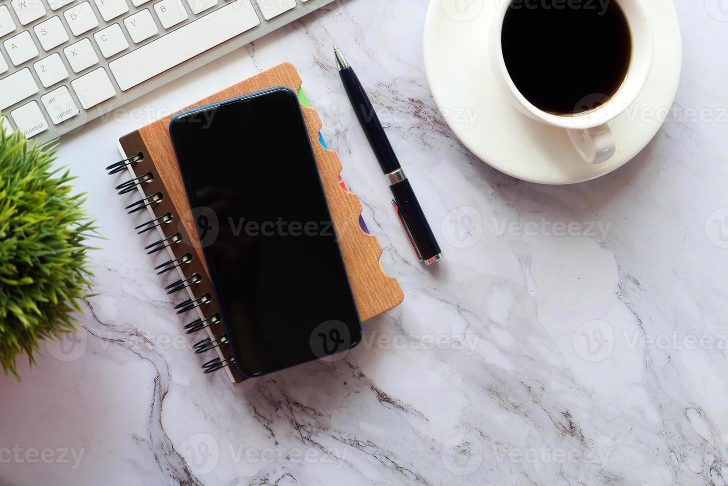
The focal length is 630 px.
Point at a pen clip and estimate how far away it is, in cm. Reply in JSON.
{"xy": [407, 231], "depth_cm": 37.2}
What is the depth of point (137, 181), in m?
0.355
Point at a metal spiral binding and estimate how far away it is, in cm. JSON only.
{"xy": [172, 264], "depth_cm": 36.7}
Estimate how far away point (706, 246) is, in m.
0.373
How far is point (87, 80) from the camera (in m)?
0.341
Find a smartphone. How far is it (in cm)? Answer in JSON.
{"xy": [265, 231], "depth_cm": 34.5}
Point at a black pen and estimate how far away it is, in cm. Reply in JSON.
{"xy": [390, 168], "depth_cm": 36.4}
